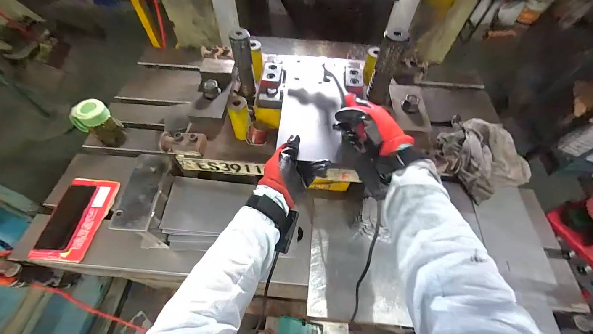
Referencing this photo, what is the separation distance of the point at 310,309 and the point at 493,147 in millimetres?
647

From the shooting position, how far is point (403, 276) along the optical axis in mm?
300

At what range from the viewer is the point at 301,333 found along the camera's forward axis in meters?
1.10

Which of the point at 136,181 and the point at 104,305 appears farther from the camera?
the point at 104,305

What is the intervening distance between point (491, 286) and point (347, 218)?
1.210 feet

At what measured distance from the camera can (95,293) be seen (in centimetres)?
121.0

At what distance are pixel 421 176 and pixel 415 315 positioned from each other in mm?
168

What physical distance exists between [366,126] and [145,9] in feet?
3.68

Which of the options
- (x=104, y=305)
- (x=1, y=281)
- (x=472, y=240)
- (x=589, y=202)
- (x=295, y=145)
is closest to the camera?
(x=472, y=240)

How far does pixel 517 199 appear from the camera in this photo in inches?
25.38

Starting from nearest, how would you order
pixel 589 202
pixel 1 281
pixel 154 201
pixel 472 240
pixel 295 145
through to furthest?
pixel 472 240 → pixel 295 145 → pixel 154 201 → pixel 1 281 → pixel 589 202

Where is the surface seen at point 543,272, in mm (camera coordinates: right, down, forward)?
(546, 234, 555)

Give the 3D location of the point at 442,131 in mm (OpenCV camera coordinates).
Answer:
(462, -112, 794)

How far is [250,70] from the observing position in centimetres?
54.5

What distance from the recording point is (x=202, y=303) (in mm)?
268

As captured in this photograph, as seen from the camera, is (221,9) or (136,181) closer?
(136,181)

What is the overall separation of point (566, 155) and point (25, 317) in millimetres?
3369

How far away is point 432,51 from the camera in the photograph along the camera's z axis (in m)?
0.91

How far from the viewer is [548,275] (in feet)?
1.82

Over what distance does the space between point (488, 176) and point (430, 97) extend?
425mm

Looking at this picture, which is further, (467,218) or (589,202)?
(589,202)

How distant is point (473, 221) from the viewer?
63.5cm

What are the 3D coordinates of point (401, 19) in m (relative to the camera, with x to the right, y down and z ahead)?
(0.429, -0.604, 1.026)
